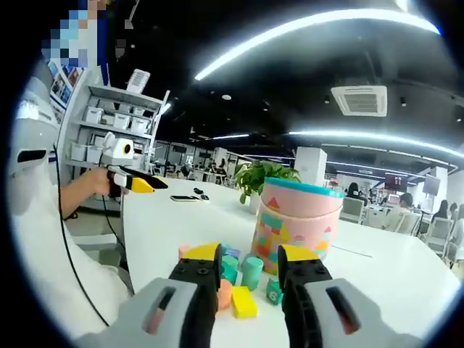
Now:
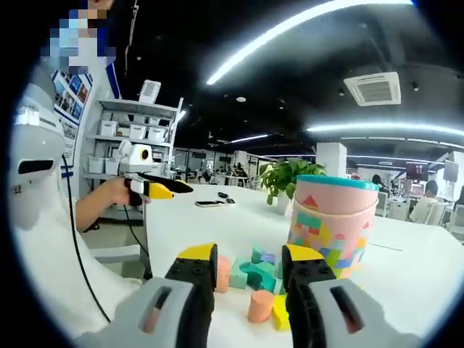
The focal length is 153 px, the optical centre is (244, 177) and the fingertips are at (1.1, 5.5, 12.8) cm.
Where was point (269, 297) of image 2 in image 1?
[228, 286]
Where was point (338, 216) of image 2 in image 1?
[299, 219]
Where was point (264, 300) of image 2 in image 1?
[224, 289]
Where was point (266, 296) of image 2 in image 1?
[226, 286]
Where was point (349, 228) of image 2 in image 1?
[309, 231]
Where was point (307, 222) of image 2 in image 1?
[270, 223]
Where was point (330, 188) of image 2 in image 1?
[292, 192]
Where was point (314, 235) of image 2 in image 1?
[275, 235]
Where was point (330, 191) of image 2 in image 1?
[292, 195]
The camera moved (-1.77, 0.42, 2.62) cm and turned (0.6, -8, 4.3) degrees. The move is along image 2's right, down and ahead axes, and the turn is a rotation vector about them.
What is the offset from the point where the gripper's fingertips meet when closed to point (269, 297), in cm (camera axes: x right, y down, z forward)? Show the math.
Match in image 1: (228, 286)
Lens distortion: too large to triangulate
Depth by eye ~ 14.3 cm
Right of the camera ~ 3.1 cm
Down from the camera ~ 14.8 cm
From the fingertips = (right, down, depth) - fingertips = (3.1, 14.8, 14.3) - (1.1, 5.5, 12.8) = (2.0, 9.3, 1.5) cm
Would closing now pinch that exact spot? no
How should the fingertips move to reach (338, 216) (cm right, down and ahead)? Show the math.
Match in image 1: (299, 219)
Lens distortion: too large to triangulate
Depth by eye ~ 21.4 cm
Right of the camera ~ 15.9 cm
Down from the camera ~ 6.5 cm
From the fingertips = (right, down, depth) - fingertips = (15.9, 6.5, 21.4) - (1.1, 5.5, 12.8) = (14.8, 1.0, 8.6) cm
Would closing now pinch that exact spot? no
